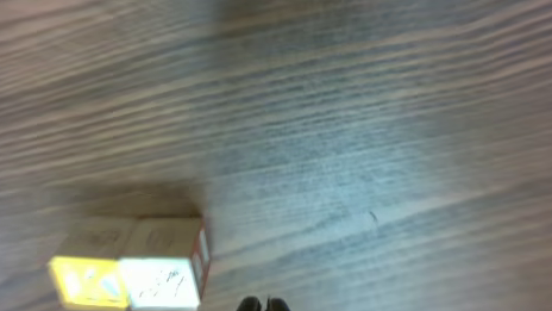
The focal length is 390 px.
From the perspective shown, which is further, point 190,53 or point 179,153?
point 179,153

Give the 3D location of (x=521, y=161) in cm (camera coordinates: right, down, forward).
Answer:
(10.0, 0.3, 16.0)

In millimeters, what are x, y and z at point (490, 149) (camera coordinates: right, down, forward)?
(86, -2, 158)

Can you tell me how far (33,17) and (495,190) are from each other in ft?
0.644

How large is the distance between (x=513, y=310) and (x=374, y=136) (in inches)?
5.14

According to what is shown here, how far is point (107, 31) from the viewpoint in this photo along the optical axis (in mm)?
142

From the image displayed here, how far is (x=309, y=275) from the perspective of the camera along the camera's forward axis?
7.72 inches

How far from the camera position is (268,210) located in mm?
177

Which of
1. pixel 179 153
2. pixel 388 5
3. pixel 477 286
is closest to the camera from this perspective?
pixel 388 5

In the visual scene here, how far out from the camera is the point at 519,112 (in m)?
0.151

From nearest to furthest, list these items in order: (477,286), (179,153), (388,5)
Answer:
(388,5) < (179,153) < (477,286)

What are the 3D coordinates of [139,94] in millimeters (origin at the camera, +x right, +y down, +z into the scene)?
(-54, -24, 153)

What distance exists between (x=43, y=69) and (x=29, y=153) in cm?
4.2

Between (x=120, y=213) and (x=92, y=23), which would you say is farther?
(x=120, y=213)

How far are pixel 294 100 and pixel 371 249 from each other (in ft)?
0.277

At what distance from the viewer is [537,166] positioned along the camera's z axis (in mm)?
161

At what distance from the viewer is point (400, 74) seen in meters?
0.146

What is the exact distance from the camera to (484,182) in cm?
16.6

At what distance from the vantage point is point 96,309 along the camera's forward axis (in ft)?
0.705

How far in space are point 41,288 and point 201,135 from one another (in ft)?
0.465

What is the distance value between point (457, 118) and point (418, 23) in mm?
41

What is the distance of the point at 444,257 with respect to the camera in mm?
186

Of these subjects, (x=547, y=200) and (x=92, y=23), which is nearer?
(x=92, y=23)
